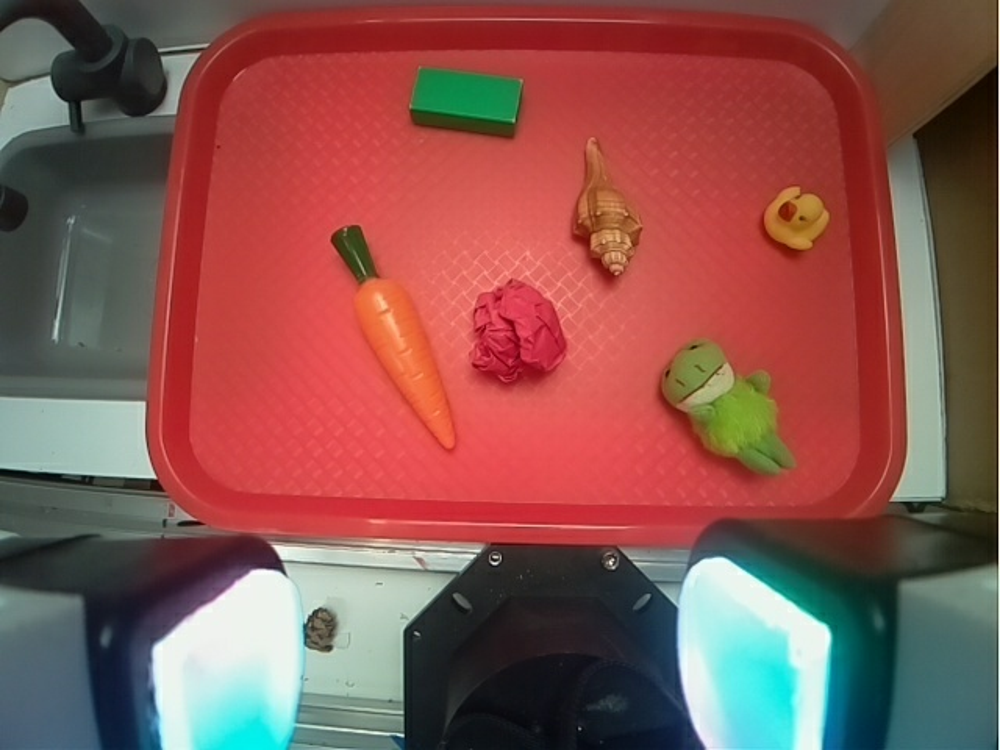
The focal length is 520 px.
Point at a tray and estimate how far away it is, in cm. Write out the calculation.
Pixel: (282, 453)
Edge pixels: (161, 268), (896, 282)
Apparent size = √((896 - 161)² + (282 - 268)²) = 735 px
Real size ≈ 41.5 cm
Distance = focal length × real size / apparent size = 520 × 41.5 / 735 = 29.4 cm
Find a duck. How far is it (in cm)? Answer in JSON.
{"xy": [796, 217], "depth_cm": 27.5}
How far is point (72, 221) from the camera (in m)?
0.323
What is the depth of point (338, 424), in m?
0.288
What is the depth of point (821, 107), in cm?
29.6
